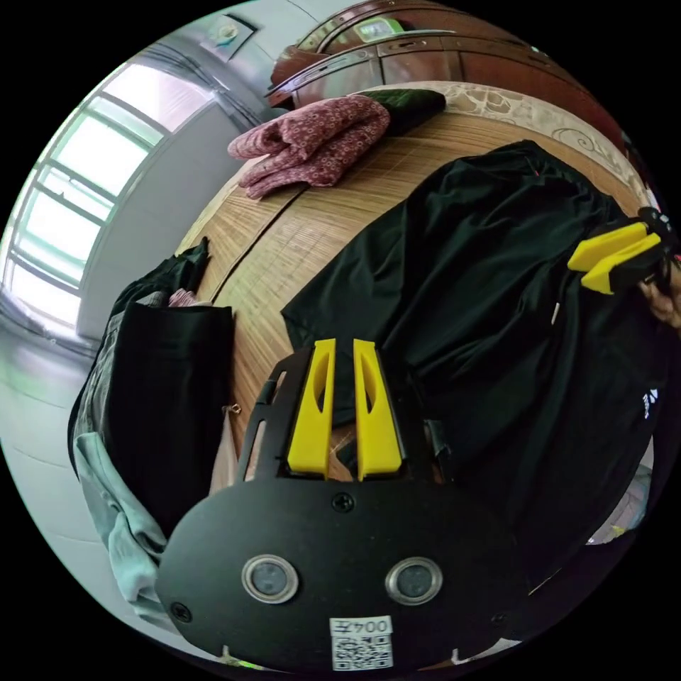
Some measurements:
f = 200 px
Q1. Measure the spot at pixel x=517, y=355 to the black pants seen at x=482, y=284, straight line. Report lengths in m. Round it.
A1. around 0.08 metres

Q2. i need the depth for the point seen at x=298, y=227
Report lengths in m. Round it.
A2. around 0.32 metres

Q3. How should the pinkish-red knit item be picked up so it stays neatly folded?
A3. Support it from underneath, keeping the folds together.

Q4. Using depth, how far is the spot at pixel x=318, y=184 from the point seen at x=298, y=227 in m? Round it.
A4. around 0.10 metres

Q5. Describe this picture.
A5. A fisheye view shows black and yellow grippers over a light brown, wood-patterned surface with dark clothing spread out, a folded pinkish-red knit item, more clothes hanging at the left, and a bright window.

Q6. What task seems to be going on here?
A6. Someone seems to be folding or sorting clothes with hand-held grippers.

